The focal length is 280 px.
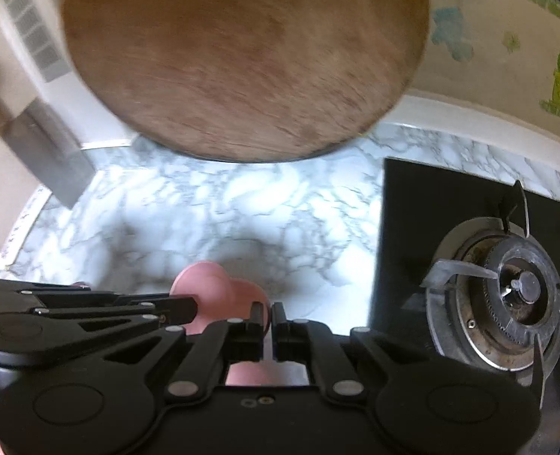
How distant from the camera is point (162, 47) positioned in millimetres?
222

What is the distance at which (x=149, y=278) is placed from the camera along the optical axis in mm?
297

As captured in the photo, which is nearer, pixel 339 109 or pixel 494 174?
pixel 339 109

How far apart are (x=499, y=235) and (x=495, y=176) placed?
0.120 metres

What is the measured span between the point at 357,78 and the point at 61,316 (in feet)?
0.953

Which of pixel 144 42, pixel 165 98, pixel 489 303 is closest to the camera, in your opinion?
pixel 489 303

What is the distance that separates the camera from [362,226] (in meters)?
0.298

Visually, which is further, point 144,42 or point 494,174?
point 494,174

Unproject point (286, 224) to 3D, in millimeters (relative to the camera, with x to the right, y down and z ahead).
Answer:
(7, -3, 312)

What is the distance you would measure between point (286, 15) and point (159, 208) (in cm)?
28.3

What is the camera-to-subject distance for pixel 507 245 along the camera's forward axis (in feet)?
0.685

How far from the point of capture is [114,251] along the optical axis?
32.6 centimetres

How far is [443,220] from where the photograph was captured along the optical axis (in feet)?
0.918

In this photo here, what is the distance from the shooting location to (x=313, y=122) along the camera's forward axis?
11.63 inches

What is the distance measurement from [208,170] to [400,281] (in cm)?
28.3

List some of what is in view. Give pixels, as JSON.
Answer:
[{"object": "metal burner", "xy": [514, 291]}, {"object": "black glass gas hob", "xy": [442, 220]}]

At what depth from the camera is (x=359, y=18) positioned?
180mm

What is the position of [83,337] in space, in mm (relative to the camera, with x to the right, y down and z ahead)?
(-71, 39, 77)
